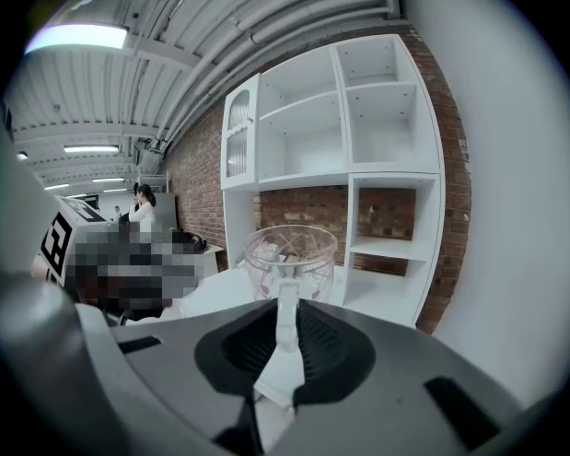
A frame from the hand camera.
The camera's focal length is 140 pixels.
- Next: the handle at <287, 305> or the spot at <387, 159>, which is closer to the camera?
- The handle at <287, 305>.
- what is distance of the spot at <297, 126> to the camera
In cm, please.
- 65.2 cm.
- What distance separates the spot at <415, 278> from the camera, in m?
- 0.379 m.
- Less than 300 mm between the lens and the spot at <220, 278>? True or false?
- False.
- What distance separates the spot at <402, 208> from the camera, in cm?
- 55.8 cm.
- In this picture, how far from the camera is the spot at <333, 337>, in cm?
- 6.0 cm.
